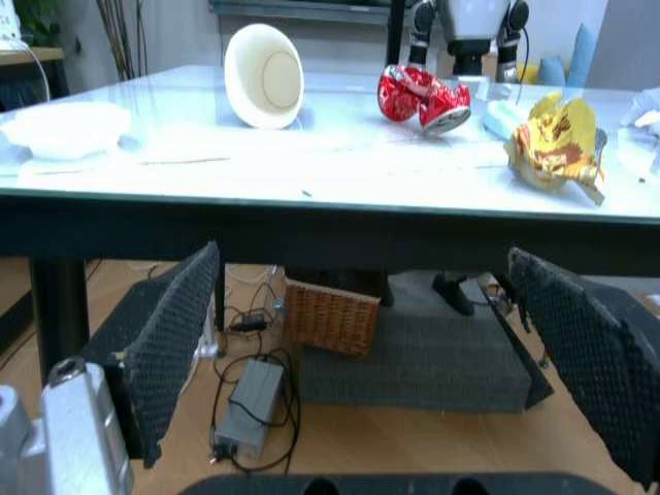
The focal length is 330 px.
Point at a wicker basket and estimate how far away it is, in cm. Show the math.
Pixel: (328, 319)
Endpoints: (286, 309), (374, 328)
Apparent size = sqrt((374 - 286)^2 + (328 - 309)^2) = 90 px
Real size: about 28.3 cm
Depth = focal length * real size / apparent size = 330 * 28.3 / 90 = 103.8 cm
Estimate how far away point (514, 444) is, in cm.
101.5
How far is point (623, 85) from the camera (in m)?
1.493
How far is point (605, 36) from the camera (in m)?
1.587
